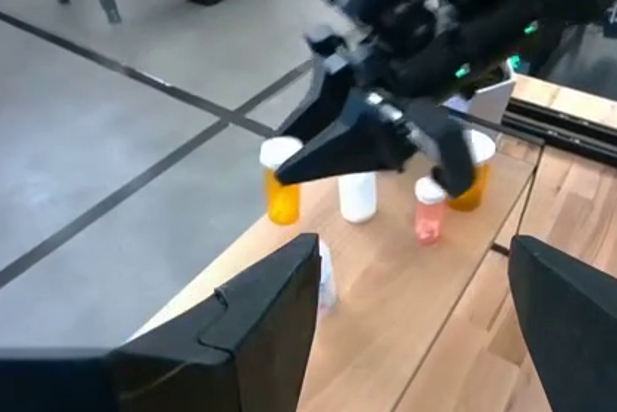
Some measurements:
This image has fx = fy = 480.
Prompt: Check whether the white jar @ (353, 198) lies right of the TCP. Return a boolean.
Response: False

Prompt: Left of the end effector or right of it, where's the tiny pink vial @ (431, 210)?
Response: right

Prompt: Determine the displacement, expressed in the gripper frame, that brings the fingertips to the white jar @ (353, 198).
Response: 1.4 in left; 4.4 in down; 11.8 in forward

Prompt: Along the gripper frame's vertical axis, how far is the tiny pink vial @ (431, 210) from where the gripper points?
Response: 4.3 in down

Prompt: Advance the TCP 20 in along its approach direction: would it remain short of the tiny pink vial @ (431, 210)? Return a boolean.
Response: False

